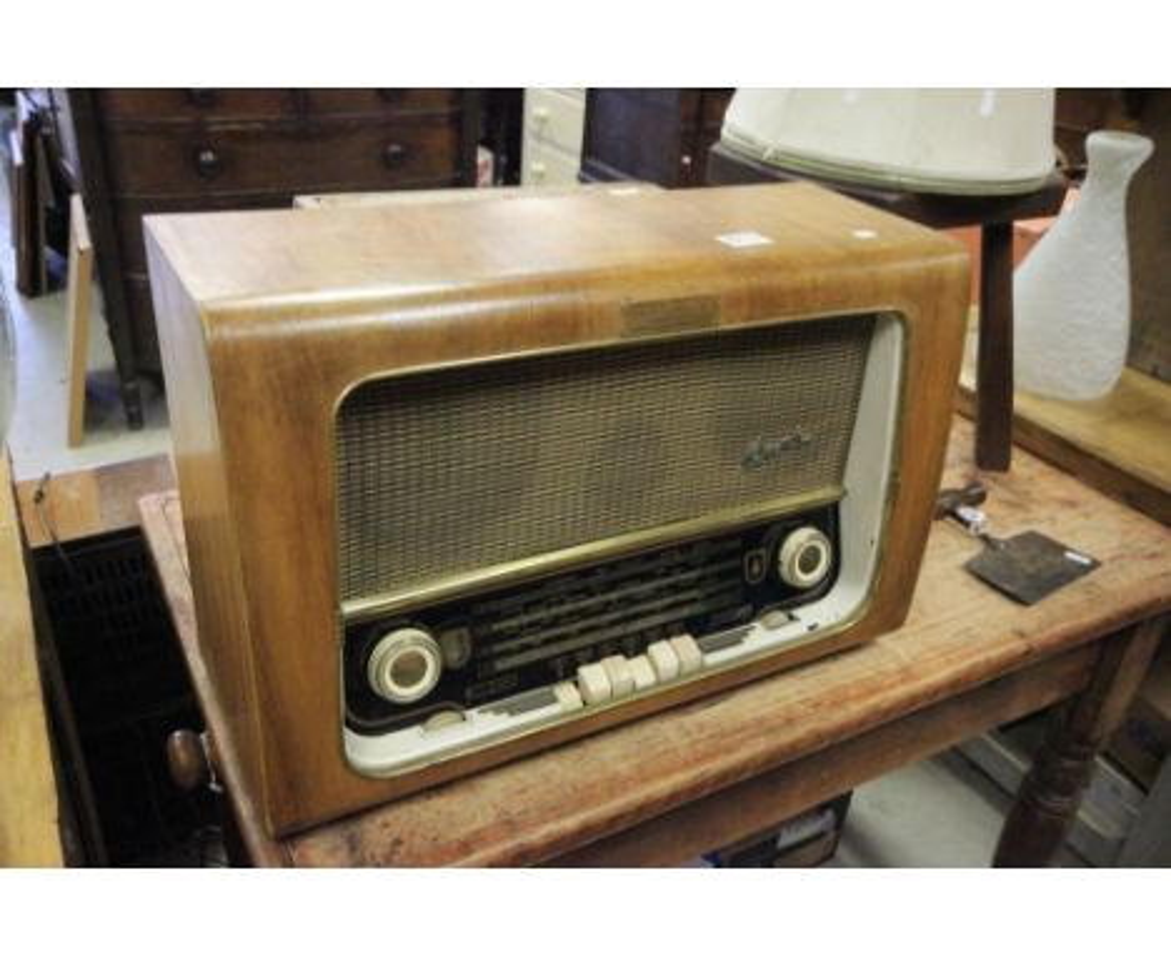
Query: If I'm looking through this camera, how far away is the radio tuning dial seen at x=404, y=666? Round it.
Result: 41 inches
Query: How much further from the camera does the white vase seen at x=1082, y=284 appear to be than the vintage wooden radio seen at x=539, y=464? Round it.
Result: 19 inches
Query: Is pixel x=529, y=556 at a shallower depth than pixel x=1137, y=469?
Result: Yes
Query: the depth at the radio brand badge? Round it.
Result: 45 inches
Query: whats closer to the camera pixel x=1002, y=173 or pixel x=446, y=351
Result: Pixel x=446, y=351
